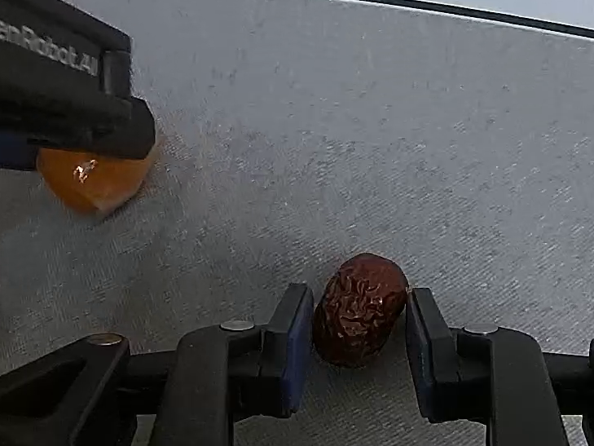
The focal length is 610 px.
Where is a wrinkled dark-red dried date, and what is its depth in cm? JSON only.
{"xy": [358, 311], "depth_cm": 13.8}
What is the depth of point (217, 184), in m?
0.20
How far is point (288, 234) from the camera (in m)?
0.19
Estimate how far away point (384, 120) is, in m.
0.22
